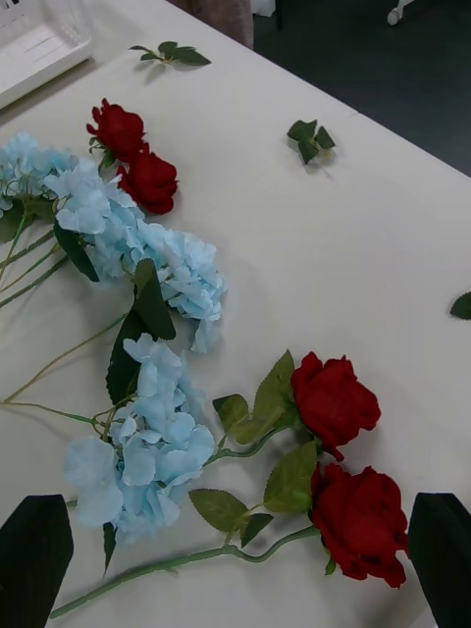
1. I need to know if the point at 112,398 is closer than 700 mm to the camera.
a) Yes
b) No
a
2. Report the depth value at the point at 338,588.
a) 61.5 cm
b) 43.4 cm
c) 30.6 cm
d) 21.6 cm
c
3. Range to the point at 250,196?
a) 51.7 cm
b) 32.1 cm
a
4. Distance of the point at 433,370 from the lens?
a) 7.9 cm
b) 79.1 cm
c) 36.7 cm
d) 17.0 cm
c
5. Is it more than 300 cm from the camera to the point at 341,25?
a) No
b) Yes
a
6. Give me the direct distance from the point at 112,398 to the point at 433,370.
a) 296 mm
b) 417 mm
a
